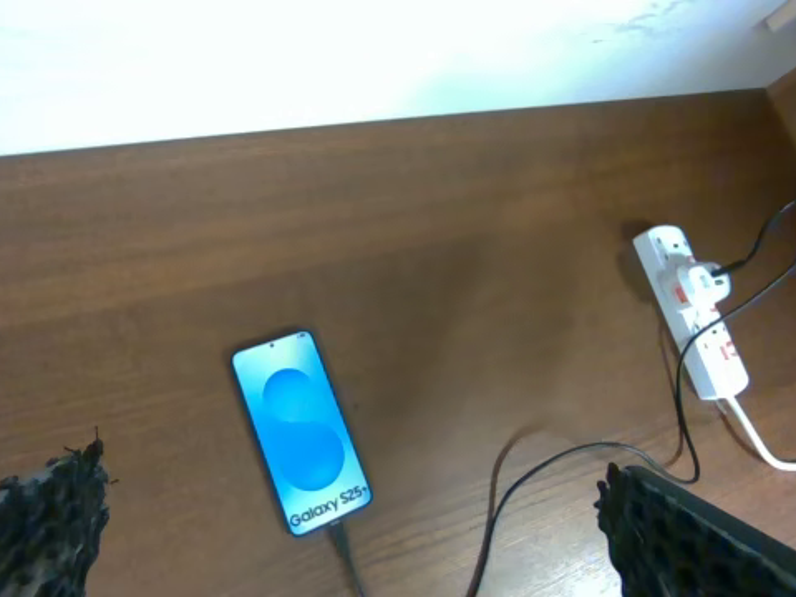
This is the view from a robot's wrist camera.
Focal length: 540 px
required lateral move for the phone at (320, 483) = left
measured depth of the phone (cm) = 44.2
